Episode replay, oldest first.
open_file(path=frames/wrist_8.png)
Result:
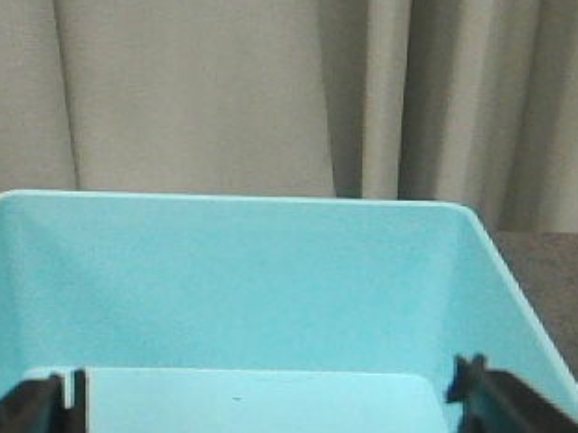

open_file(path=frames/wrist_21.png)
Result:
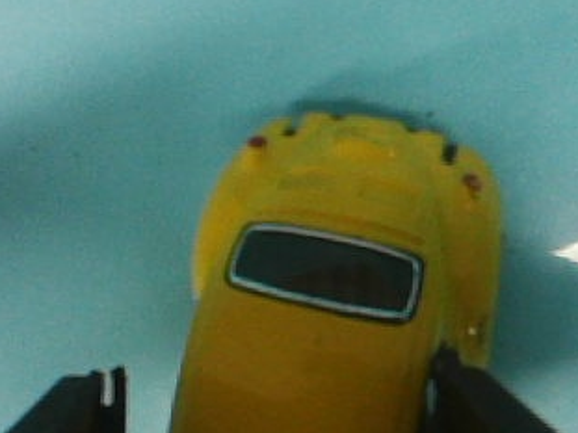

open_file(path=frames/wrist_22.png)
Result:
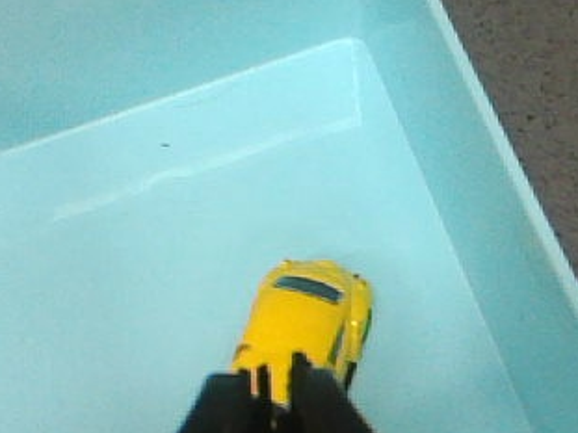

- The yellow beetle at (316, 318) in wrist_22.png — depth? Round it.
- 0.34m
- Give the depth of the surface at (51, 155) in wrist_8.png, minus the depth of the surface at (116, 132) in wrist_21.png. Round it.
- 0.47m
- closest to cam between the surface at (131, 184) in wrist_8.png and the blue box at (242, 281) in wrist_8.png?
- the blue box at (242, 281) in wrist_8.png
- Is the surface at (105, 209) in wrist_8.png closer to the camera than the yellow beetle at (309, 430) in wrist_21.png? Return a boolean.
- false
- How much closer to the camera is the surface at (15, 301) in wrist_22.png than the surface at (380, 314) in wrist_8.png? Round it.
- 0.08m
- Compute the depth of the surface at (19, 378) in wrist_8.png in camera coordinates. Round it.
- 0.47m
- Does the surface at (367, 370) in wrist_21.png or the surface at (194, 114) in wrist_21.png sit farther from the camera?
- the surface at (194, 114) in wrist_21.png
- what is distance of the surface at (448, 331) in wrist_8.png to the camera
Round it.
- 0.47m
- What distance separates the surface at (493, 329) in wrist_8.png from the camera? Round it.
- 0.40m
